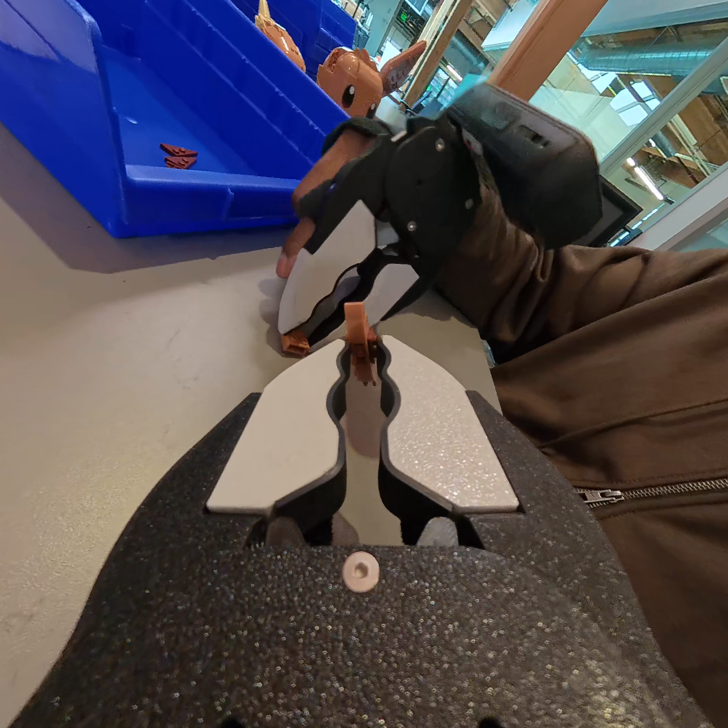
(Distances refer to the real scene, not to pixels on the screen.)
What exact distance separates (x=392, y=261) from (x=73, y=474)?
0.187m

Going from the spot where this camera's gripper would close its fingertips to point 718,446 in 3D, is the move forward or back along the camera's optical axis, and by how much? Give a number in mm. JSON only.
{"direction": "forward", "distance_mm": 89}

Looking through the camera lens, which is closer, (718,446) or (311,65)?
(718,446)

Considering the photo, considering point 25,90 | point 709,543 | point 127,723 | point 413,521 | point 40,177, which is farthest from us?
point 709,543

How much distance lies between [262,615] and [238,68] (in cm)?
42.7

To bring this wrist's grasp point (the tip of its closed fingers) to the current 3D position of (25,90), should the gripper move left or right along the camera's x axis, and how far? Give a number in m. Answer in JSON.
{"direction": "left", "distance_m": 0.172}

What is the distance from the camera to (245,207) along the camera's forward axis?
0.219 m

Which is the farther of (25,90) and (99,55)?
(25,90)

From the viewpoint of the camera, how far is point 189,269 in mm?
204

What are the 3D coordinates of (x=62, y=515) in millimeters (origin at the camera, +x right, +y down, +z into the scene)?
(-105, 53, 107)

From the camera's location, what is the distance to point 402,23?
15.801ft

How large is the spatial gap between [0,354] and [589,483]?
39.5 cm

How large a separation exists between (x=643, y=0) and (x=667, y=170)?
5.592 ft

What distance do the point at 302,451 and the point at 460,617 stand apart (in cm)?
4.5

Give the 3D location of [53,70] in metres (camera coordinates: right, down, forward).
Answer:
(-0.139, -0.131, 0.136)

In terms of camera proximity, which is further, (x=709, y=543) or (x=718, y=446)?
(x=718, y=446)

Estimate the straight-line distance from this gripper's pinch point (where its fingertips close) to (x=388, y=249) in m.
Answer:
0.095

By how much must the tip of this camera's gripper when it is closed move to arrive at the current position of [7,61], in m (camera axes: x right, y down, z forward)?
(-0.177, -0.141, 0.009)

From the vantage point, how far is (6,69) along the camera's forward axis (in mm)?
156

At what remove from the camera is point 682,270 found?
0.313 meters

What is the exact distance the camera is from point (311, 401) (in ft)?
0.298

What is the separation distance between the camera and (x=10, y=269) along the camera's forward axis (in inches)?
5.66

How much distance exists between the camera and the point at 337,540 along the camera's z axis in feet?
0.503

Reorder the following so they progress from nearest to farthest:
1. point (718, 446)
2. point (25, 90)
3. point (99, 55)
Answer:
point (99, 55) < point (25, 90) < point (718, 446)

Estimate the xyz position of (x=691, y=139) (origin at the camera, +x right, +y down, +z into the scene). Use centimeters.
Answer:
(364.8, -249.6, 340.0)

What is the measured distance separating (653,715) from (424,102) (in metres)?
6.583

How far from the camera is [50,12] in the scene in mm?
120
